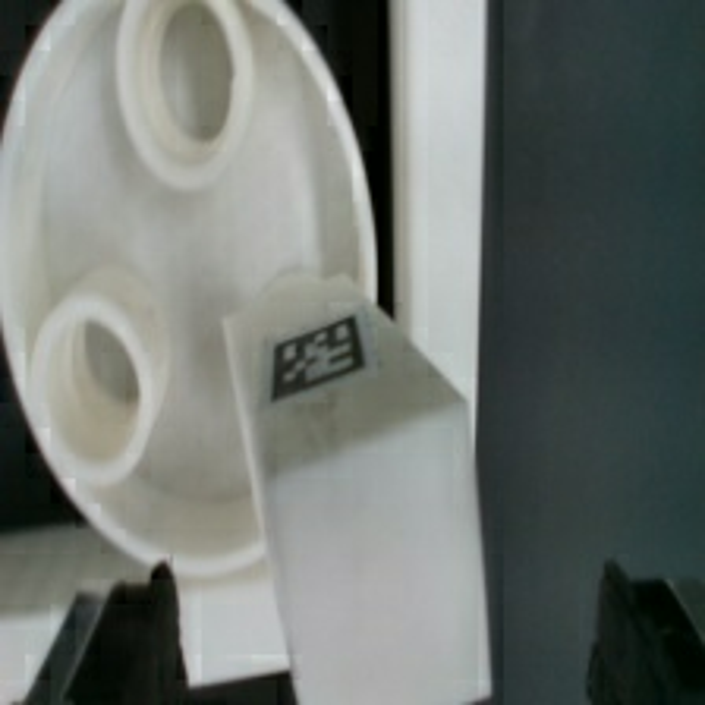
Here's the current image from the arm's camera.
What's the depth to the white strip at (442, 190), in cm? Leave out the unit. 13.4
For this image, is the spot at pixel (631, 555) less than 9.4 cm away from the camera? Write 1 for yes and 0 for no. 0
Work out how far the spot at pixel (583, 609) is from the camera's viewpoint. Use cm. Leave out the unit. 20.4
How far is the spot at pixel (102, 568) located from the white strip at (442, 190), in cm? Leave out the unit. 12.3
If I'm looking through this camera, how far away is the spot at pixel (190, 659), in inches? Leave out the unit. 6.1
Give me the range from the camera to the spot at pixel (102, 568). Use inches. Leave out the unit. 6.2
